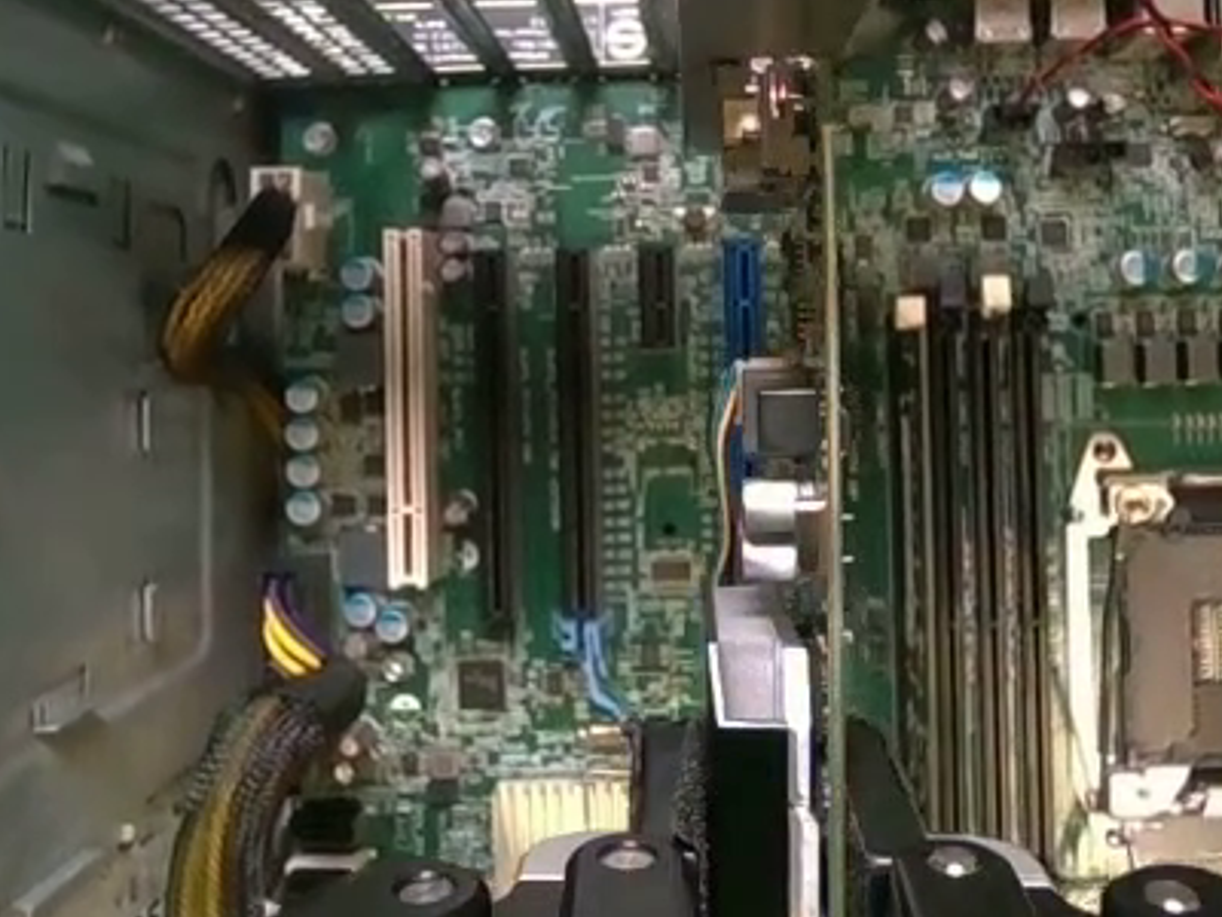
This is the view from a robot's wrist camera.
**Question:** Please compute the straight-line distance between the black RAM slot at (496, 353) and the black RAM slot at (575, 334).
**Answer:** Best guess: 21 millimeters.

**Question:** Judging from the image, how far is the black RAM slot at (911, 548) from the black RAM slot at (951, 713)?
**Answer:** Just about 41 millimeters.

